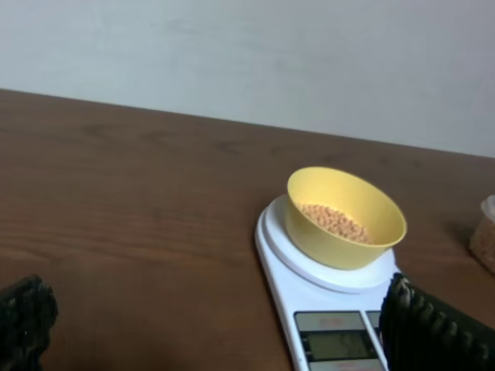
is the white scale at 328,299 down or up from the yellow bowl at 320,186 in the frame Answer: Down
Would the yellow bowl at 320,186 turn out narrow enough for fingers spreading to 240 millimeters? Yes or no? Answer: Yes
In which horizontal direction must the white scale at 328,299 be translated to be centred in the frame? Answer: Left
